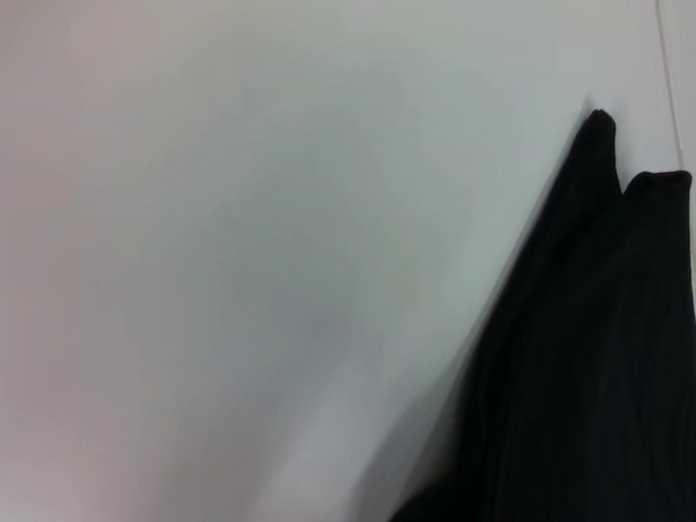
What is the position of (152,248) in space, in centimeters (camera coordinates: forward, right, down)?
(12.1, -3.4, -0.3)

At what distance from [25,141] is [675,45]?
330 millimetres

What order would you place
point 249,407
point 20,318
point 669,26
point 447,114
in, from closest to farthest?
point 20,318, point 249,407, point 447,114, point 669,26

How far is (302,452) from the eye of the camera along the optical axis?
6.12 inches

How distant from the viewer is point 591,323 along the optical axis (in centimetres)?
24.0

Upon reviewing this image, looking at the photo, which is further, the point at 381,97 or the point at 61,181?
the point at 381,97

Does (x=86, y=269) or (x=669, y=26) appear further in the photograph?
(x=669, y=26)

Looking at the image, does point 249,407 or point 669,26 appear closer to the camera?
point 249,407

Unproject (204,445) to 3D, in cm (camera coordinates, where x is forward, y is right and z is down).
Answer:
(13.4, -2.7, 3.6)

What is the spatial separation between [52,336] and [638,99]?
0.278 m

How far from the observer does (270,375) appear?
14.6 centimetres

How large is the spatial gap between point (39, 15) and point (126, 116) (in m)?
0.020

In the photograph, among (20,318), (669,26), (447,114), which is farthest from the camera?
(669,26)

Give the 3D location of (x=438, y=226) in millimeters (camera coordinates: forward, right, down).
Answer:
(190, 28, -11)

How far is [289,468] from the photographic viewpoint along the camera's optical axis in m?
0.153

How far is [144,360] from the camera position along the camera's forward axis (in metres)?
0.122

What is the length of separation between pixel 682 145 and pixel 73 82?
33.7 cm

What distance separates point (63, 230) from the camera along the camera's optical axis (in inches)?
4.26

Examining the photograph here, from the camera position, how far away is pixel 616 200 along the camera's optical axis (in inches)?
10.33

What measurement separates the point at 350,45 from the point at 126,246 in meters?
0.073

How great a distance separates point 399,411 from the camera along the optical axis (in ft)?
0.602

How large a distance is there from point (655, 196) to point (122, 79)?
0.227 m

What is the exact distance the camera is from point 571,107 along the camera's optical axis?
24.9 centimetres
